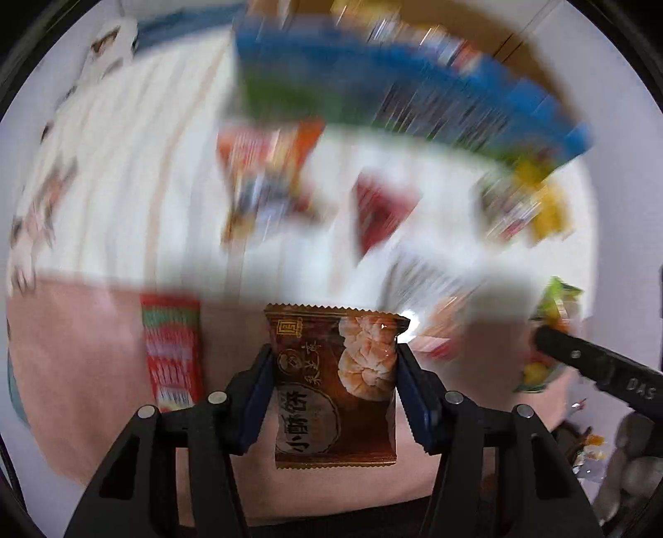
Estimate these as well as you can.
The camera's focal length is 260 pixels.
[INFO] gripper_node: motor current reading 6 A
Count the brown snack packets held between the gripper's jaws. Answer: Just one
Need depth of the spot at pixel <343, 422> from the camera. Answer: About 0.092 m from the camera.
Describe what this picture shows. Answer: A black gripper is around a brown snack packet above a pink and striped white cloth, with several other colourful packets scattered about and a blue box at the top.
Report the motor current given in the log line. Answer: The motor current reading is 6 A.
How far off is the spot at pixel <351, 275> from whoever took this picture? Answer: Somewhere near 0.183 m.
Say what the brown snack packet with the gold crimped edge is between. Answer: It is between the two black jaws of the gripper.
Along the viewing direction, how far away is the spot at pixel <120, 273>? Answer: 0.152 m or so.
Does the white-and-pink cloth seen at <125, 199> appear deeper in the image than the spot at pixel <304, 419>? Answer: yes
